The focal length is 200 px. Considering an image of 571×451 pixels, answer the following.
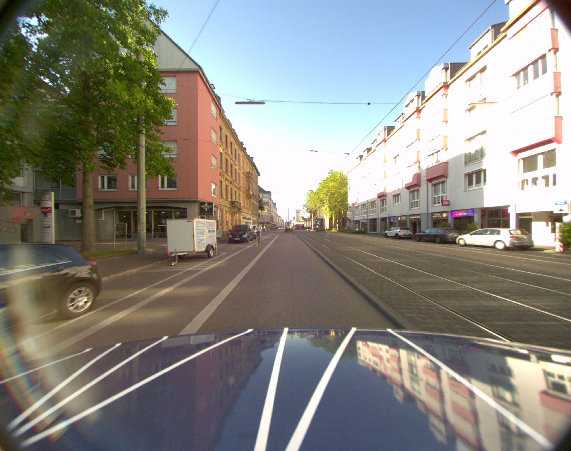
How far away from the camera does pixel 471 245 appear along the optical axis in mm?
14968

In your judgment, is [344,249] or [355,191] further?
[355,191]

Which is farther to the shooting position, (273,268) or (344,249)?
(344,249)

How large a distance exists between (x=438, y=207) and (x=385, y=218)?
11.4 meters

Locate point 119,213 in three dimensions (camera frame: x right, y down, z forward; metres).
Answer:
(-18.01, -1.58, 21.62)

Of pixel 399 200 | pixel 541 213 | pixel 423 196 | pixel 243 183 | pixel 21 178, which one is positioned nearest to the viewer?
pixel 21 178

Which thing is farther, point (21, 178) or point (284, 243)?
point (284, 243)

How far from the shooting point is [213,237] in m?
11.4

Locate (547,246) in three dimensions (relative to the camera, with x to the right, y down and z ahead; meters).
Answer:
(19.42, 1.39, 14.96)

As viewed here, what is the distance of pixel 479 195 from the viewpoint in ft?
56.0

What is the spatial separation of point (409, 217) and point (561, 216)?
1526 cm

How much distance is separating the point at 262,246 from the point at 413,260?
34.3ft

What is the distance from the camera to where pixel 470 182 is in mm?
19201

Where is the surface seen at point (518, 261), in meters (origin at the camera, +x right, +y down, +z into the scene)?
(14.10, 2.05, 12.19)

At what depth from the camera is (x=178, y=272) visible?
316 inches

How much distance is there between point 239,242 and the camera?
19.0 meters

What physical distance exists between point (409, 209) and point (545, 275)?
65.5 ft

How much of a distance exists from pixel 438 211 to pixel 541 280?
1661cm

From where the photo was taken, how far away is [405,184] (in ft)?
89.5

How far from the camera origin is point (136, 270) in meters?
8.09

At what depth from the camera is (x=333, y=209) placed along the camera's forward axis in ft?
198

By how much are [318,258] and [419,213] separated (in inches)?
793

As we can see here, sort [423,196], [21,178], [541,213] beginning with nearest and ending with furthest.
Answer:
[21,178] < [541,213] < [423,196]
